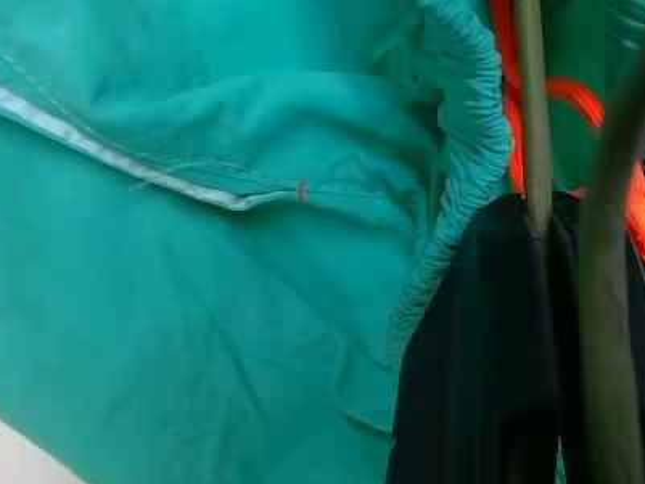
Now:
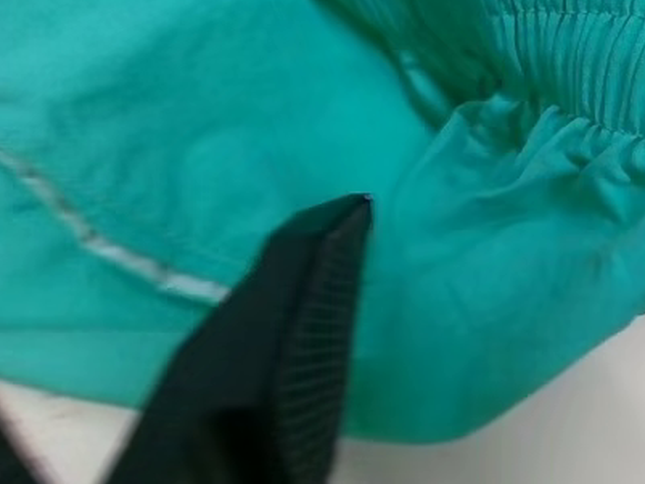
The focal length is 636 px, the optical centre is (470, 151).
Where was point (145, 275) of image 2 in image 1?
out of view
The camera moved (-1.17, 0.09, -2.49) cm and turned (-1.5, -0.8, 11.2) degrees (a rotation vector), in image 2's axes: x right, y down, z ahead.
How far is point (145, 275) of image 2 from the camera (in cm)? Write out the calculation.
In image 1: out of view, so can't triangulate
Depth by eye ≈ 11.3 cm
